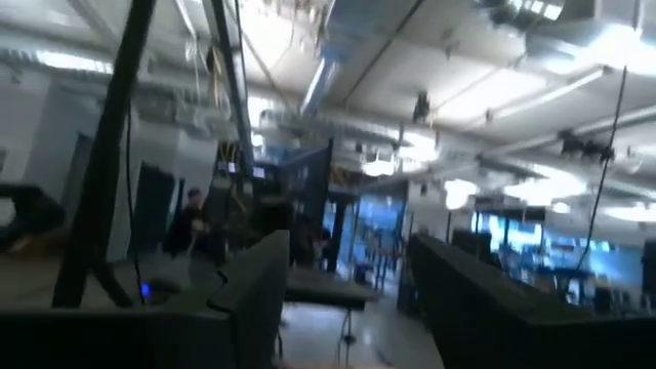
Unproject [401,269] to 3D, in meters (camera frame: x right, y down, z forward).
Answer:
(1.170, 1.278, 5.138)

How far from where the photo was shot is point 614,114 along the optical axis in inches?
143.13

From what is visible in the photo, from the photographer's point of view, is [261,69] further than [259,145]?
No

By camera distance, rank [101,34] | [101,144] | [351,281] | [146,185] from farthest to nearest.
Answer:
[146,185] > [101,34] > [351,281] > [101,144]

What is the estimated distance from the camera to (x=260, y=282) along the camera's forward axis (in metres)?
0.075

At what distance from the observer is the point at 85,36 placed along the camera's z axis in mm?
3719

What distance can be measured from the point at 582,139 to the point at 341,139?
10.456 feet

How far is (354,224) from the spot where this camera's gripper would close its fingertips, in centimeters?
506.7

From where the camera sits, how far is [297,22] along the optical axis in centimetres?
297.3

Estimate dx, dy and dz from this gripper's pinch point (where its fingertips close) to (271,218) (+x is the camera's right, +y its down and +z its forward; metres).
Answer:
(-0.103, 0.036, 0.455)

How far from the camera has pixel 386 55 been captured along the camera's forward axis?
3.414m

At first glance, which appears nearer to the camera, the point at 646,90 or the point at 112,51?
the point at 646,90

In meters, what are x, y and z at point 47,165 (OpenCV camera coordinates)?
(-3.513, -0.264, 4.162)

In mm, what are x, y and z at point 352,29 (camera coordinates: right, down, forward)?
(230, -1366, 2879)

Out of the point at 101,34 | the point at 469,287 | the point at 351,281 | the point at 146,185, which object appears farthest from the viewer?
the point at 146,185

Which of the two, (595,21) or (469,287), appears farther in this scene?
(595,21)

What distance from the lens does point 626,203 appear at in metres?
4.644

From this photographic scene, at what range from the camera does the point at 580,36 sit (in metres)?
2.141

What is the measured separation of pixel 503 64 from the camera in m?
3.229

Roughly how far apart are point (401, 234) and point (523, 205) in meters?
1.828

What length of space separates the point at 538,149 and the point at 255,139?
4.133 metres

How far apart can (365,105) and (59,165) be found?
162.29 inches

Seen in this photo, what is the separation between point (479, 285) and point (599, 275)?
230.15 inches

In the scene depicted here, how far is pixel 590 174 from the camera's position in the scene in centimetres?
479.6

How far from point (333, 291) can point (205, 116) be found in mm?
4139

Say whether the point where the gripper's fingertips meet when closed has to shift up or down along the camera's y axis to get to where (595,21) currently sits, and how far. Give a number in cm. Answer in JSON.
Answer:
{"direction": "up", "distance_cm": 103.0}

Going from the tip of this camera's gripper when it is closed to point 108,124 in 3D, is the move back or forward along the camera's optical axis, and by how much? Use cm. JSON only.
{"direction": "forward", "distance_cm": 54.7}
